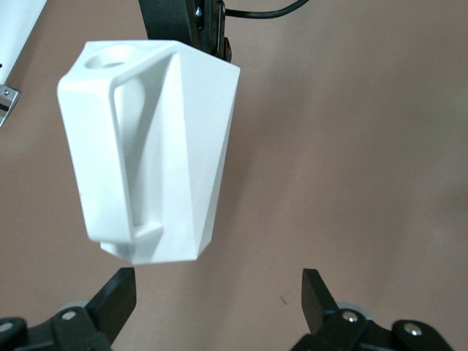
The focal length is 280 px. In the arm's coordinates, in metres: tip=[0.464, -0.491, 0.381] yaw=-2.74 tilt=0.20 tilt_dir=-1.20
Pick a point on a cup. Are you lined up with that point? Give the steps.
Cup: pixel (157, 147)
Where the gripper would land: (231, 234)
Offset right in the picture ≈ -0.038 m
Offset up in the picture ≈ 0.085 m
Picture right, in the arm's axes = (cos(yaw), sin(yaw)) = (cos(-2.74), sin(-2.74)) = (-0.920, -0.391)
Picture up, in the arm's axes = (-sin(yaw), cos(yaw)) = (0.391, -0.920)
Move = offset right · picture right + offset up · picture up = -0.038 · (-0.920, -0.391) + 0.085 · (0.391, -0.920) = (0.068, -0.063) m
Goal = tip + move = (0.464, -0.491) + (0.068, -0.063) = (0.532, -0.554) m
Length of the move = √(0.068² + (-0.063)²) = 0.093 m
Lined up (within 0.02 m)? 0.093 ≥ 0.02, so no
